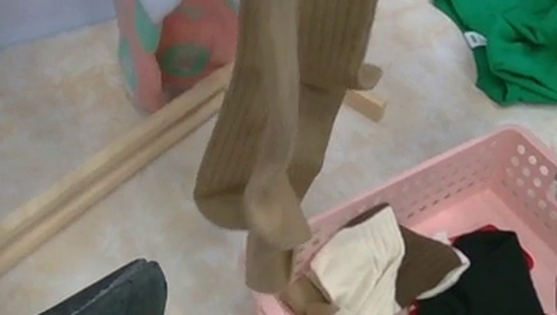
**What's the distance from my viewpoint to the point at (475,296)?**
54.1 cm.

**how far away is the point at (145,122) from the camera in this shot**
64.8 cm.

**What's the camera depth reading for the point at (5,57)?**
76.3 cm.

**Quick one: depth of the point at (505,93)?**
73.4 cm.

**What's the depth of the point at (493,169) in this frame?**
62.9 cm.

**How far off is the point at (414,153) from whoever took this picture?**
68.8 cm.

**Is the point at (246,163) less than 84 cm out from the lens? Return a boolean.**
True

